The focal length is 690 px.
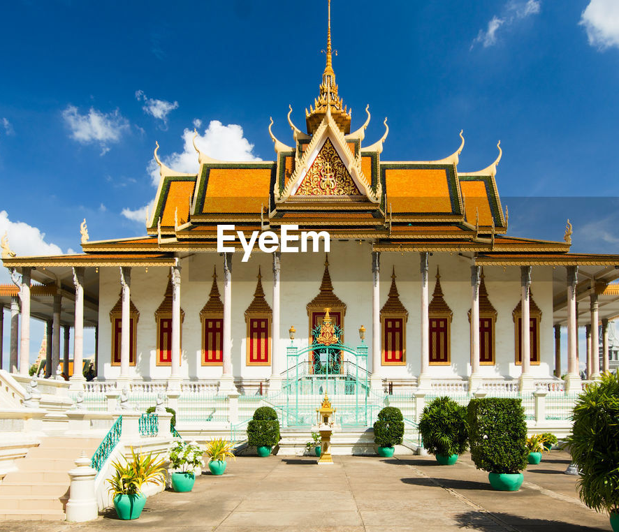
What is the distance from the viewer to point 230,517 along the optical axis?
9517 mm

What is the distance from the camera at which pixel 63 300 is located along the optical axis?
33642mm

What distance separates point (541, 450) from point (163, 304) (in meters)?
17.2

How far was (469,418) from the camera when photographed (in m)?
13.5

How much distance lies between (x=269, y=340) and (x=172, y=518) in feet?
59.8

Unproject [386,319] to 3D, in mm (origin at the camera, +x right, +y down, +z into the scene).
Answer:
(3110, 2158, 28037)

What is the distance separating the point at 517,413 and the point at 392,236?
15.1 m

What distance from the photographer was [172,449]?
12296mm

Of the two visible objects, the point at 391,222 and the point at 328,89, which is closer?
the point at 391,222

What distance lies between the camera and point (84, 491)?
31.0ft

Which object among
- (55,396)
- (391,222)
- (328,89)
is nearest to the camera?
(55,396)

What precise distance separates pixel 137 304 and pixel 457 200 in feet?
45.8

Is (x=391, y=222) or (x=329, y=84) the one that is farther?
(x=329, y=84)

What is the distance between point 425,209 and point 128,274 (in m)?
12.3

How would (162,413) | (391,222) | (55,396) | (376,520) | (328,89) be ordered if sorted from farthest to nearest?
(328,89) → (391,222) → (55,396) → (162,413) → (376,520)

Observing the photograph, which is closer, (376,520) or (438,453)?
(376,520)

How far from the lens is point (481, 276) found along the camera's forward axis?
27924 mm

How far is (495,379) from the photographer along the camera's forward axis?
25792 millimetres

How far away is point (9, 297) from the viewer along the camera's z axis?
99.5 feet

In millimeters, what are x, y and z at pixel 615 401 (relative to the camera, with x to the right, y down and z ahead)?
(3401, 1501, 7677)

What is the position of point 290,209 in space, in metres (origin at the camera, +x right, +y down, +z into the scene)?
(-0.73, -2.28, 27.54)

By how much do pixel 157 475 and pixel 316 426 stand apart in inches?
300

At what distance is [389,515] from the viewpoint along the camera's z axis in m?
9.59
